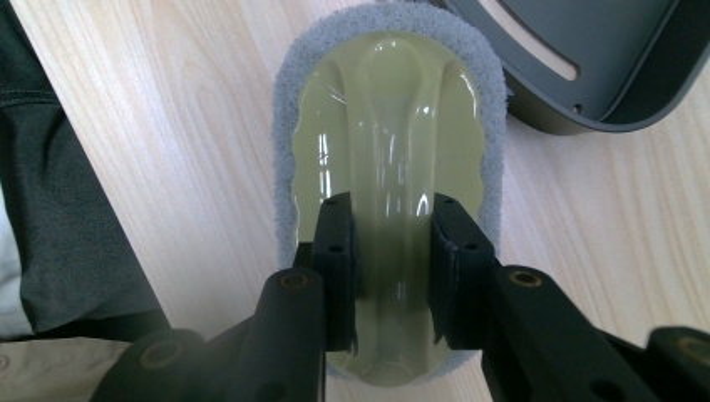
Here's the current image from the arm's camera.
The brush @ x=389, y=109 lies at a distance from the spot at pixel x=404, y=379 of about 2.7 inches.
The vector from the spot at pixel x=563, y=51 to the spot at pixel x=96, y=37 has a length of 9.1 inches.
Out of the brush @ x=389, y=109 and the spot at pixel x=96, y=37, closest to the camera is the brush @ x=389, y=109.
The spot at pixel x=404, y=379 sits 3.7 inches from the camera.
